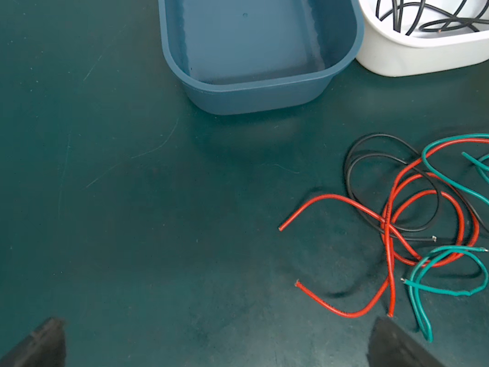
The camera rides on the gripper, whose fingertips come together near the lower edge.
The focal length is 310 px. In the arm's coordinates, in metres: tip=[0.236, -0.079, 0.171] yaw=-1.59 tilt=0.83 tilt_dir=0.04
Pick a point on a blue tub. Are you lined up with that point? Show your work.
Blue tub: pixel (256, 94)
Where the gripper would land, going straight down: (223, 308)
Offset right in the image ≈ 0.031 m
Offset up in the image ≈ 0.152 m
Image right, in the arm's axes = (cos(yaw), sin(yaw)) = (cos(-1.59), sin(-1.59)) = (-0.019, -1.000)
Image up, in the arm's axes = (-sin(yaw), cos(yaw)) = (1.000, -0.019)
Move = offset right × image right + offset up × image up = 0.031 × (-0.019, -1.000) + 0.152 × (1.000, -0.019) = (0.151, -0.034) m
New position = tip + move = (0.236, -0.079) + (0.151, -0.034) = (0.387, -0.113) m
Distance to move = √(0.151² + (-0.034)²) = 0.155 m
Lined up (within 0.02 m)? 0.155 ≥ 0.02, so no
